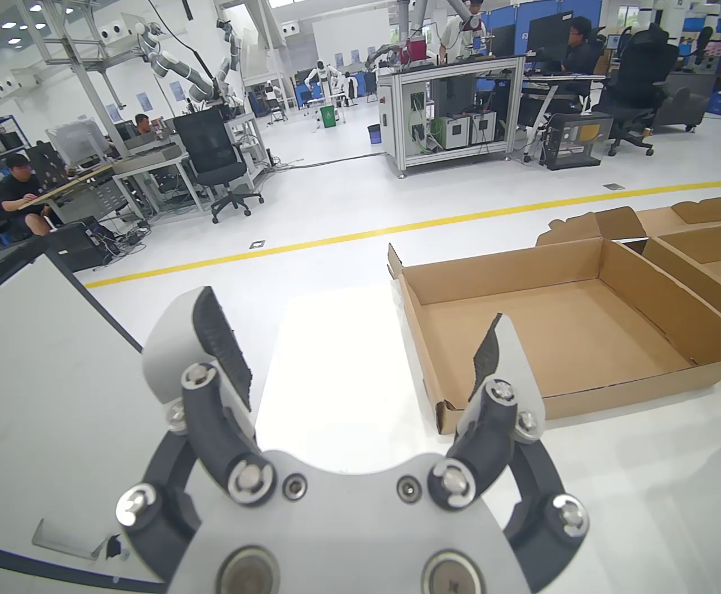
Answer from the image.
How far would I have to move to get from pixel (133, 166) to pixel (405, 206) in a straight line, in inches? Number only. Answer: 125.6
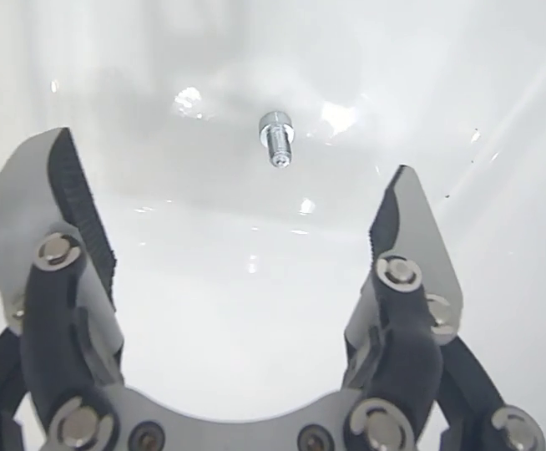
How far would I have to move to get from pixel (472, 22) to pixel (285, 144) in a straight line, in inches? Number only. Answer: 2.8
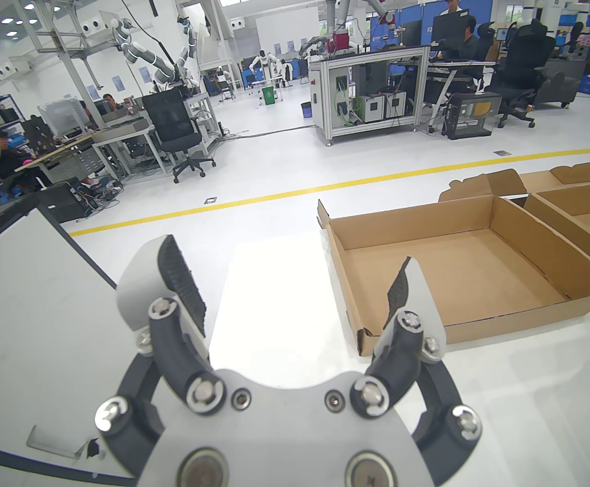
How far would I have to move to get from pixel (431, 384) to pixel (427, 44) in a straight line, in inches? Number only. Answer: 157.8
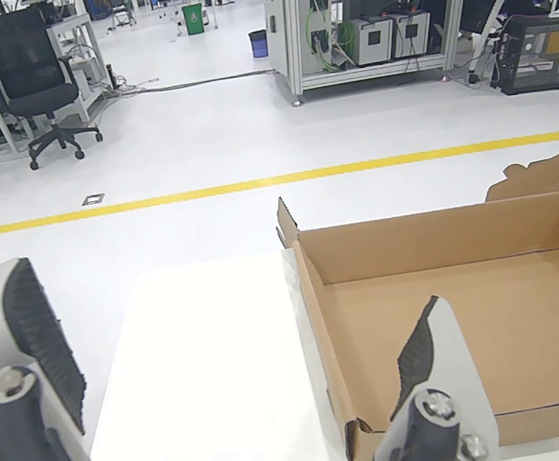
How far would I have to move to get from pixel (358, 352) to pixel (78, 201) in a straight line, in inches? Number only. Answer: 92.2
